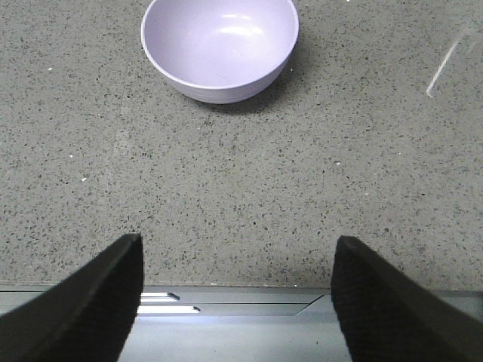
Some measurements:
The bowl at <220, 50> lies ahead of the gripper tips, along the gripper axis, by 27.7 cm.
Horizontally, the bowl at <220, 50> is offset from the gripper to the left.
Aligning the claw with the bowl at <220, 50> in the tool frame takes 1.6 cm left and 4.8 cm up.
